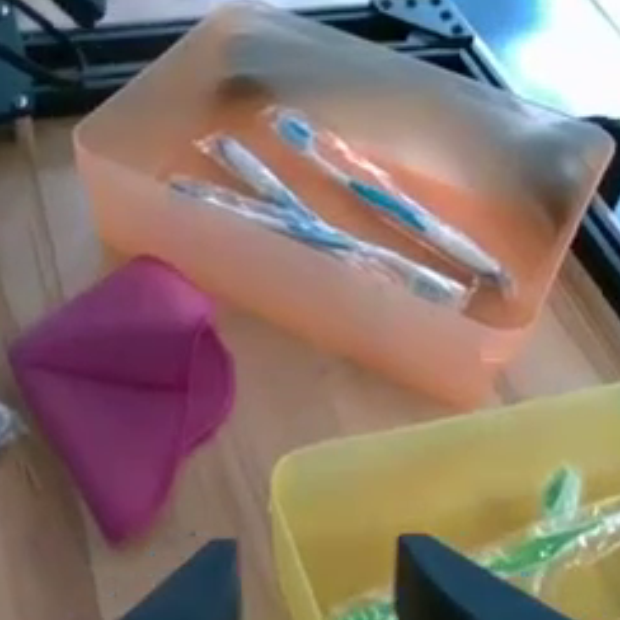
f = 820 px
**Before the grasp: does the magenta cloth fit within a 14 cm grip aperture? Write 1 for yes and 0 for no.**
1

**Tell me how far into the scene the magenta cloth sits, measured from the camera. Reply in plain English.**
It's roughly 39.9 cm from the lens.

